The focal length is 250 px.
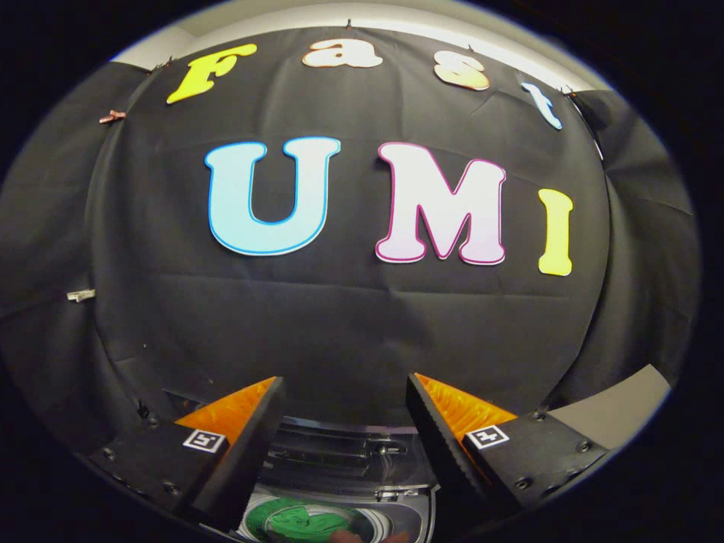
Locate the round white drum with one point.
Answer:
[378, 520]

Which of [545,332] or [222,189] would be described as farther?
[545,332]

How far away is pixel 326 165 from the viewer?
0.517m

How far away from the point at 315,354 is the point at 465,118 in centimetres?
86.8

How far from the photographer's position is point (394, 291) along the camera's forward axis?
56.2 cm

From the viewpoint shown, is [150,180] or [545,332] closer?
[150,180]

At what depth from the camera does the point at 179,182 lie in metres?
0.476

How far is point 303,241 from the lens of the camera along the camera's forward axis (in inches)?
20.98

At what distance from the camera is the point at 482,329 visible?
592 mm

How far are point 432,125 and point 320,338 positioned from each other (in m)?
0.698

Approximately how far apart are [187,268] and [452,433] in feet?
2.120

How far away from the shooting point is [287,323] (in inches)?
21.45

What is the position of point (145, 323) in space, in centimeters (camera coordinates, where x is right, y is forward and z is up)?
(-64.7, 51.2, -17.3)

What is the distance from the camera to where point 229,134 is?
47.6 centimetres

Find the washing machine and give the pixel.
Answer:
(341, 460)

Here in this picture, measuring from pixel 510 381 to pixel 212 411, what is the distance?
2.715 ft

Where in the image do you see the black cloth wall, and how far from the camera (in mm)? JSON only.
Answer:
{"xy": [341, 317], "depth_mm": 556}

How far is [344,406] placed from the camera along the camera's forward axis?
574mm

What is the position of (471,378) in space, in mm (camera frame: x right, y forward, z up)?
(322, 600, -349)

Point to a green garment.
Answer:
(299, 519)
